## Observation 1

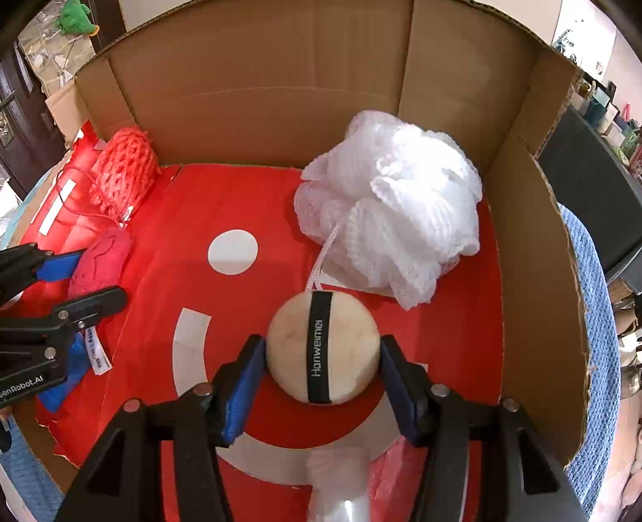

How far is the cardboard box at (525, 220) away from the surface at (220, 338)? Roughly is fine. approx 16 centimeters
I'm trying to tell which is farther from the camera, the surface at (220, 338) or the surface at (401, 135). The surface at (220, 338) is the farther one.
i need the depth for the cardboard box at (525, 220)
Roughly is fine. It's roughly 9 centimeters from the lens.
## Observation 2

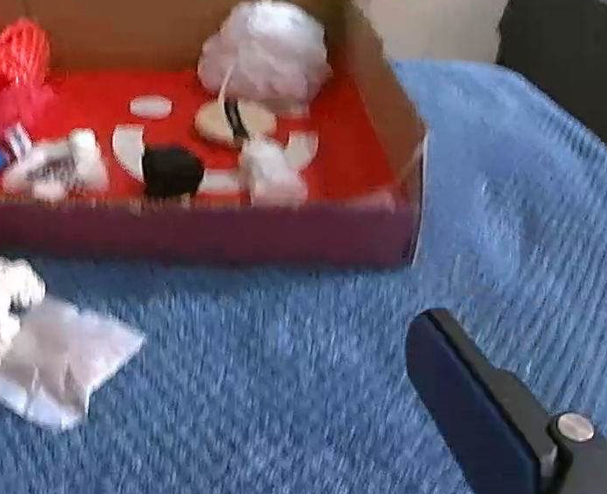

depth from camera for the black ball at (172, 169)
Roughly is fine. Maybe 26 centimeters.
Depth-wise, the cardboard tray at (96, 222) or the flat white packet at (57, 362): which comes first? Pretty sure it's the flat white packet.
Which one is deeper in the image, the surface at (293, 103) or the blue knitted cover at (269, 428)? I think the surface at (293, 103).
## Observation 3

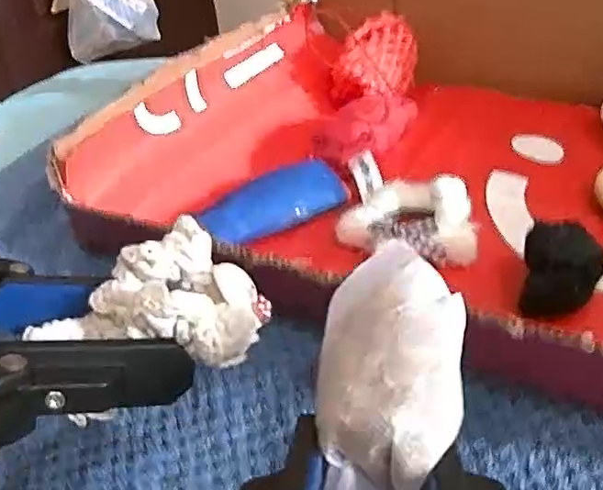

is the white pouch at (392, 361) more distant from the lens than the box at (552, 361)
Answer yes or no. No
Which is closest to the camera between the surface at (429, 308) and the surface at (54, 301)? The closer one is the surface at (429, 308).
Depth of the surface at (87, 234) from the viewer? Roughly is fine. Looks like 27 centimeters.
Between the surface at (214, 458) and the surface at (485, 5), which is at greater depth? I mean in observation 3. The farther one is the surface at (485, 5).
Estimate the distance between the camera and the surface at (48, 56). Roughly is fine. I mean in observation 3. The surface at (48, 56) sits about 111 centimeters away.
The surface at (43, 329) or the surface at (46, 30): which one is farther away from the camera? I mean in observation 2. I'd go with the surface at (46, 30).
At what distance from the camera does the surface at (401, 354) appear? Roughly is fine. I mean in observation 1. Looks like 10 centimeters.
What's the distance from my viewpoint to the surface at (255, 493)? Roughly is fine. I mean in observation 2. Its depth is about 16 centimeters.
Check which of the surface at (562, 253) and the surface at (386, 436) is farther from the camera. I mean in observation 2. I think the surface at (562, 253).
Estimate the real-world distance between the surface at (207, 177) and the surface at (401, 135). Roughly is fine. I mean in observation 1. Roughly 15 centimeters in a straight line.
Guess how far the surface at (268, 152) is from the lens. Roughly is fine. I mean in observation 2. It's roughly 29 centimeters from the lens.
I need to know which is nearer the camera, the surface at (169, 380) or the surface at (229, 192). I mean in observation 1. It's the surface at (169, 380).
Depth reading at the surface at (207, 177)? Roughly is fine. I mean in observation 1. Its depth is about 18 centimeters.
